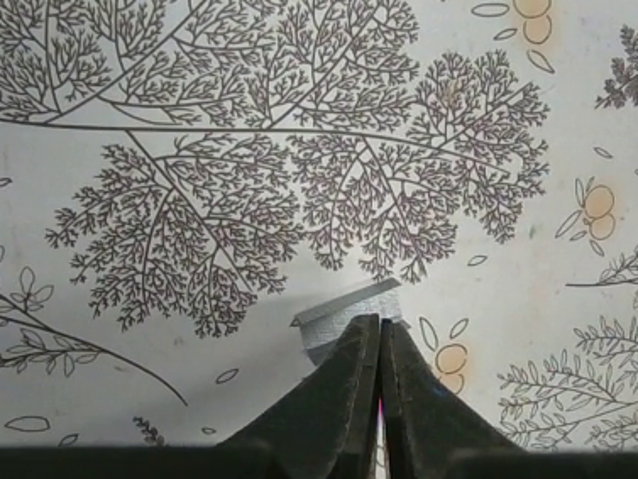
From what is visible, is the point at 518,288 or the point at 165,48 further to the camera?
the point at 518,288

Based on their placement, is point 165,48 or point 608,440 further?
point 608,440

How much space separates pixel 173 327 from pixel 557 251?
10.5 centimetres

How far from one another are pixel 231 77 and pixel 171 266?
0.043m

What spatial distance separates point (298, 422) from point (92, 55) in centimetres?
8.8

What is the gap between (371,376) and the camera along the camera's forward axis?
0.107 meters

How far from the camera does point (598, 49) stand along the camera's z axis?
16.9 centimetres

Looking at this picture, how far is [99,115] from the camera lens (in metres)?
0.140

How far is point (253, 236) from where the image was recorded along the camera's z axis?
0.509 ft

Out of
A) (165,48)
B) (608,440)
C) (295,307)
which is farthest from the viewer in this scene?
(608,440)

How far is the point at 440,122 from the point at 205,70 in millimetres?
57

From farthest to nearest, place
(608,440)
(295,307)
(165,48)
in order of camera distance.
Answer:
(608,440) → (295,307) → (165,48)

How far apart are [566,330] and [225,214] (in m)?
0.106

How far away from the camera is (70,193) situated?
14.2cm

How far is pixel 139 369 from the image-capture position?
15.5 cm

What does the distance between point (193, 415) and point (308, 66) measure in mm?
86

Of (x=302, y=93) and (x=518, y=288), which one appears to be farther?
(x=518, y=288)

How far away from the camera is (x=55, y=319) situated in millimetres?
147

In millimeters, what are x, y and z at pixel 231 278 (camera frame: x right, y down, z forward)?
(-20, 9, 156)

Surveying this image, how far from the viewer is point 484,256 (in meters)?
0.175

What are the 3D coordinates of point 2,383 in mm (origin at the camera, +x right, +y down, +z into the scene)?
(-67, 31, 147)

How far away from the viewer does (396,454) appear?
3.04 inches

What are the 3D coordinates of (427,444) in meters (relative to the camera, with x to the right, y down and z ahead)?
(0.013, 0.025, 0.078)
